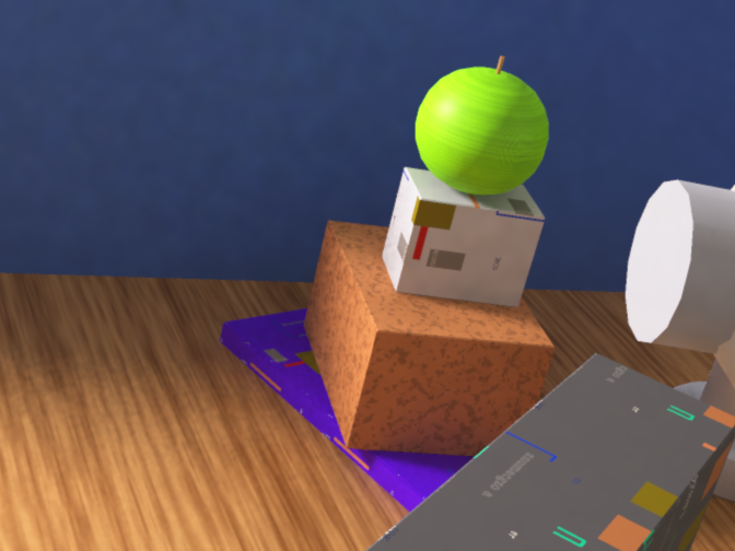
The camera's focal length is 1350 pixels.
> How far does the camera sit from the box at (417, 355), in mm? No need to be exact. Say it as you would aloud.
seven hundred fifty-eight millimetres
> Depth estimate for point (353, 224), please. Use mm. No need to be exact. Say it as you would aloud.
eight hundred sixty-nine millimetres
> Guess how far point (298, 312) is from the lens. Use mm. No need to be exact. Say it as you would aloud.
nine hundred seventeen millimetres
